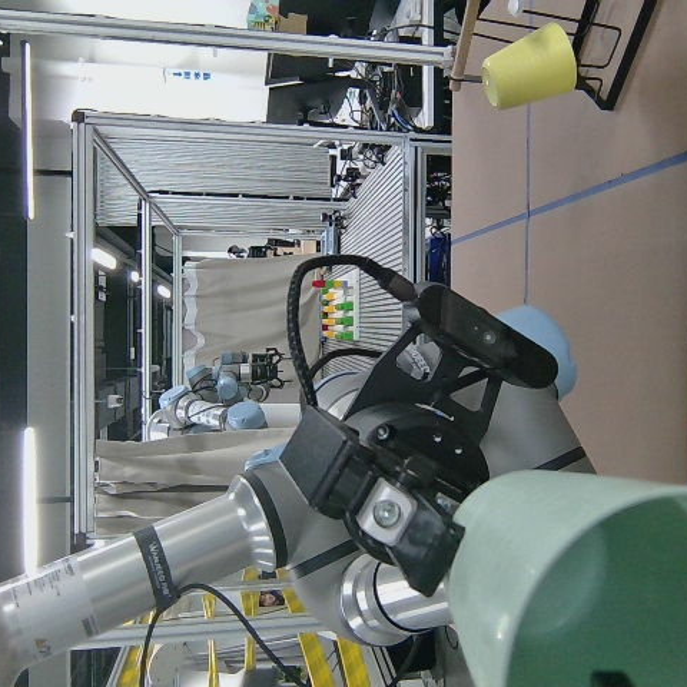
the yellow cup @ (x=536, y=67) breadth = 6.6 centimeters
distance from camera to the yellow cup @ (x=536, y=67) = 69.7 centimeters
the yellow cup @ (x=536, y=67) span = 9.5 centimeters
